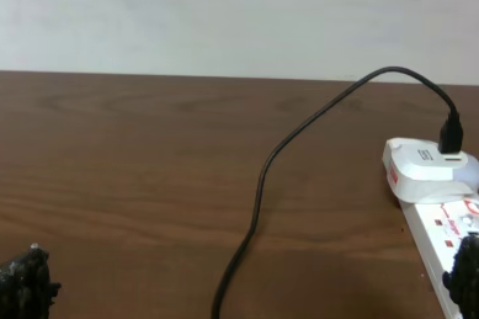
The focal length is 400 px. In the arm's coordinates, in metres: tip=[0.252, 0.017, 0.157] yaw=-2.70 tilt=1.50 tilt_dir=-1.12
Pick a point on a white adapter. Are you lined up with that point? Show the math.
White adapter: pixel (435, 177)
Where the gripper would land if lowered straight down: below the picture
Gap right in the picture ≈ 0.150 m
Gap up in the picture ≈ 0.197 m
Picture right, in the arm's axes = (cos(yaw), sin(yaw)) = (cos(-2.70), sin(-2.70)) = (-0.904, -0.427)
Picture up, in the arm's axes = (-sin(yaw), cos(yaw)) = (0.427, -0.904)
Move = gap right × picture right + gap up × picture up = 0.150 × (-0.904, -0.427) + 0.197 × (0.427, -0.904) = (-0.051, -0.242) m
Target = tip + move = (0.252, 0.017) + (-0.051, -0.242) = (0.201, -0.225) m
Distance to move = √((-0.051)² + (-0.242)²) = 0.247 m
Lined up (within 0.02 m)? 0.247 ≥ 0.02, so no
